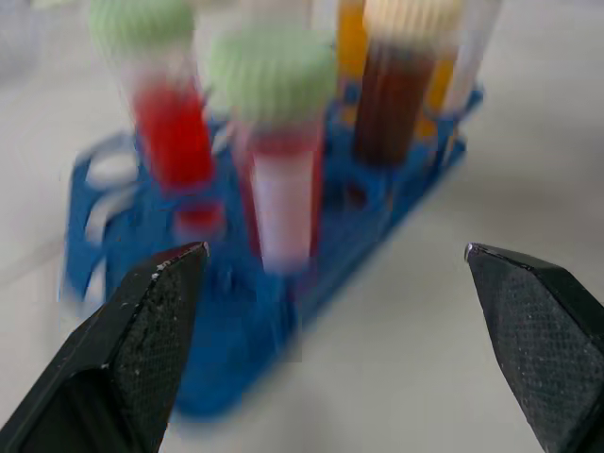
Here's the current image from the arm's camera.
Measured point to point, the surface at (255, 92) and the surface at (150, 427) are 0.075 m apart.
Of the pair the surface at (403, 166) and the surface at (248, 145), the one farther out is the surface at (403, 166).
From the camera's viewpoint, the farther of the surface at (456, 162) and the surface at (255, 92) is the surface at (456, 162).
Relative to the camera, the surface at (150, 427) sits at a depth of 0.066 m.
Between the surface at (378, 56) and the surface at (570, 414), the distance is 0.128 m.
